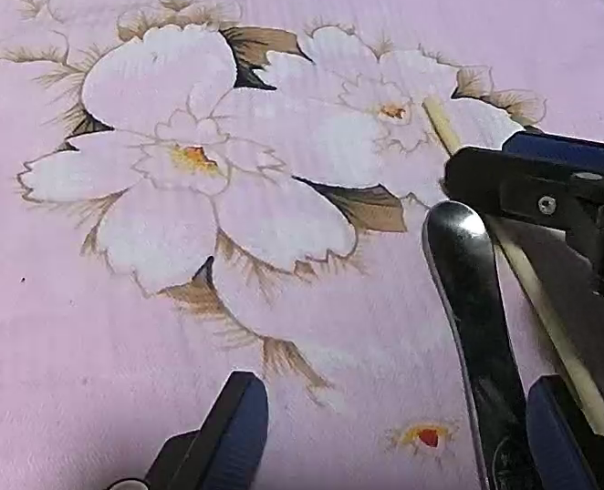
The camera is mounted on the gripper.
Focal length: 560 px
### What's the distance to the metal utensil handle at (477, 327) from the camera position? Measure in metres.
0.139m

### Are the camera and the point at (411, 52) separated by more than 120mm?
Yes

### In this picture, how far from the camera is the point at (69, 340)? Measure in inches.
5.0in

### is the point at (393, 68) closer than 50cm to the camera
Yes

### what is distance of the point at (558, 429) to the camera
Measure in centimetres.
8.7cm

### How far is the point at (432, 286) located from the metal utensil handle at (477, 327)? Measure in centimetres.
1.7cm

